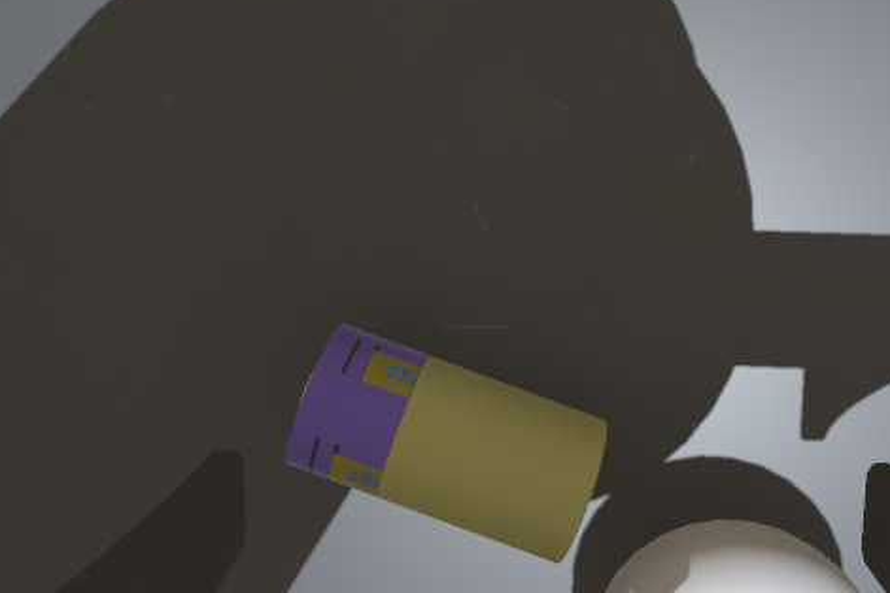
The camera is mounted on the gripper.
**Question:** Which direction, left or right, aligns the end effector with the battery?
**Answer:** left

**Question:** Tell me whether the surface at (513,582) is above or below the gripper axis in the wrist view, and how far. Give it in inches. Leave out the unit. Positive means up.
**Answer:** -1.3

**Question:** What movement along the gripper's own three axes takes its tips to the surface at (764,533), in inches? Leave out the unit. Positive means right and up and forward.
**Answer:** [1.4, -0.4, 0.5]

